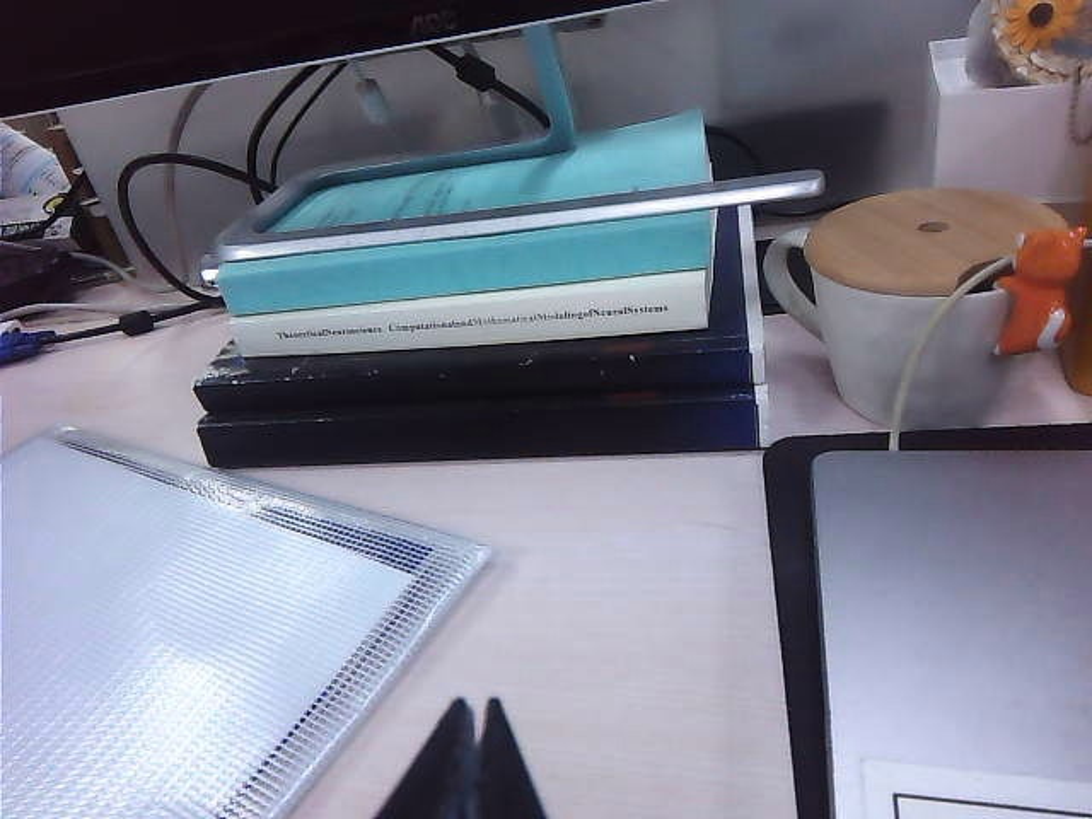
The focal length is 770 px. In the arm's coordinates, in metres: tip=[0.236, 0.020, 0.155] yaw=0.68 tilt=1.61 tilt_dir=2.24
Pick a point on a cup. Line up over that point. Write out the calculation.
Cup: pixel (871, 328)
Spot straight below the gripper: below the image
Gap right in the image ~ 0.128 m
Gap up in the image ~ 0.245 m
Image right, in the arm's axes = (cos(yaw), sin(yaw)) = (cos(0.68), sin(0.68)) = (0.778, 0.629)
Image up, in the arm's axes = (-sin(yaw), cos(yaw)) = (-0.629, 0.778)
Move = gap right * image right + gap up * image up = 0.128 * (0.778, 0.629) + 0.245 * (-0.629, 0.778) = (-0.055, 0.271) m
Goal = tip + move = (0.236, 0.020) + (-0.055, 0.271) = (0.181, 0.291) m
Distance to move = sqrt((-0.055)**2 + 0.271**2) = 0.277 m
Lined up before moving (within 0.02 m)? 0.277 >= 0.02, so no
